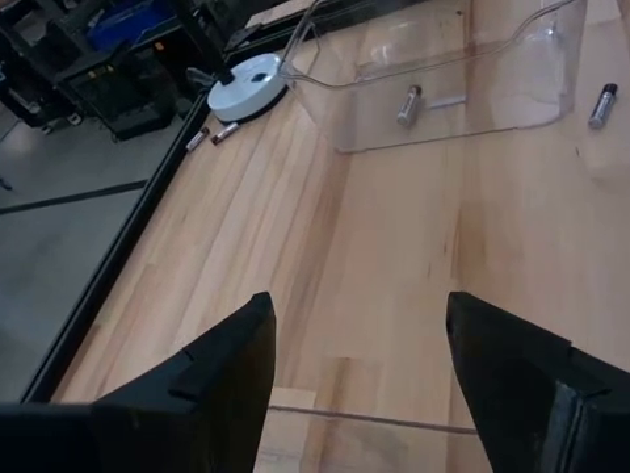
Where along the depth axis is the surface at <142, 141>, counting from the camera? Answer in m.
2.939 meters from the camera.
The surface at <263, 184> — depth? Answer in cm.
The surface at <263, 184> sits about 48.6 centimeters away.
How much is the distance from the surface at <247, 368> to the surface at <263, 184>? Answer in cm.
41.8 centimeters or so.
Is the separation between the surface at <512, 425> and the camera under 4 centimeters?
nope
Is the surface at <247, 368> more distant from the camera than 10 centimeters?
nope
